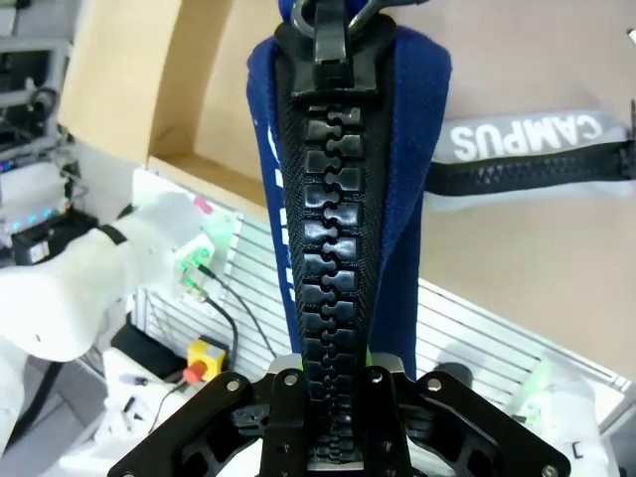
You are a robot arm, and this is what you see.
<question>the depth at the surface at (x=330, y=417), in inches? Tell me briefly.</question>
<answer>4.1 inches or so.</answer>
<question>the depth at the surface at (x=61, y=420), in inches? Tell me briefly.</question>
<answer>93.9 inches or so.</answer>
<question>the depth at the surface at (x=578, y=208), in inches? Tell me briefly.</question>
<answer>12.1 inches or so.</answer>
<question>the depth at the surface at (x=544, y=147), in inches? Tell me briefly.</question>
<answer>11.8 inches or so.</answer>
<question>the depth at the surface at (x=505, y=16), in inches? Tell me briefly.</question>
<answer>10.5 inches or so.</answer>
